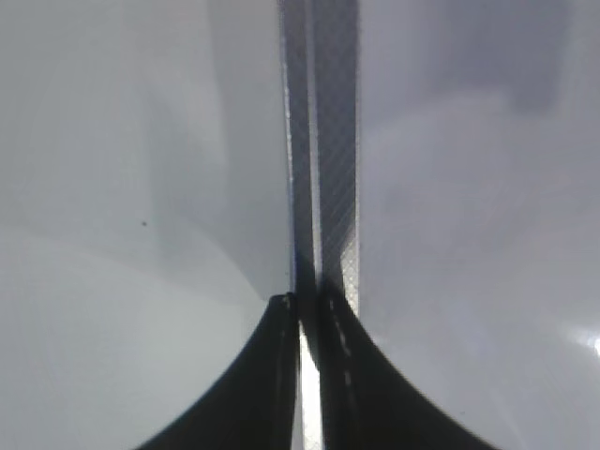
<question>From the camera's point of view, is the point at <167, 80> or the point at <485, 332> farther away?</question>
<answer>the point at <485, 332></answer>
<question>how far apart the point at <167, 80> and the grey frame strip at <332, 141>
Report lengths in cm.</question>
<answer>approx. 3.7 cm</answer>
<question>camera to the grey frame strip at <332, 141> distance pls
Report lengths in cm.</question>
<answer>approx. 9.9 cm</answer>
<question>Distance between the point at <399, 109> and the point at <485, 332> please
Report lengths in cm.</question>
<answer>approx. 6.4 cm</answer>
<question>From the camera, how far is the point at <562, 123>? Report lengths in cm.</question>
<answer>approx. 10.0 cm</answer>
